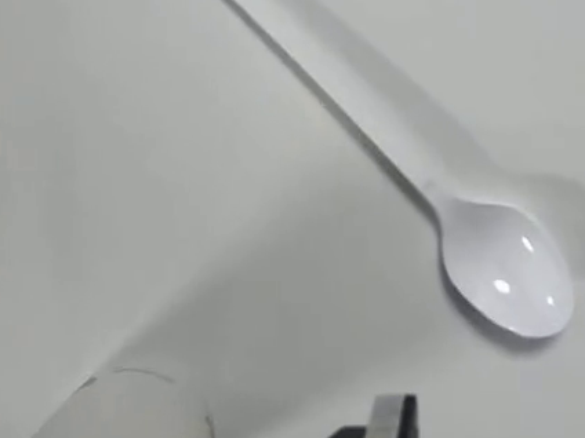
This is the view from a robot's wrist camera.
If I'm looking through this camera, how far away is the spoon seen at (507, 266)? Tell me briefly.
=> It's roughly 32.1 centimeters from the lens.
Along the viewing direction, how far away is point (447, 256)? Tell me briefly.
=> 32.5 centimeters, roughly.
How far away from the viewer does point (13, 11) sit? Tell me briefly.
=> 33.3 centimeters.
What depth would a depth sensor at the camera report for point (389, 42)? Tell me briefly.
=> 31.8 centimeters from the camera.
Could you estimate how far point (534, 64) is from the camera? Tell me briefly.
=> Its depth is about 31.2 centimeters.
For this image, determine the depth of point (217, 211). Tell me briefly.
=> It's 34.8 centimeters away.
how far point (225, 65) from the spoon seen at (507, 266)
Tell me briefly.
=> It comes to 11.5 centimeters.
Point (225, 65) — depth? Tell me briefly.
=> 32.9 centimeters.
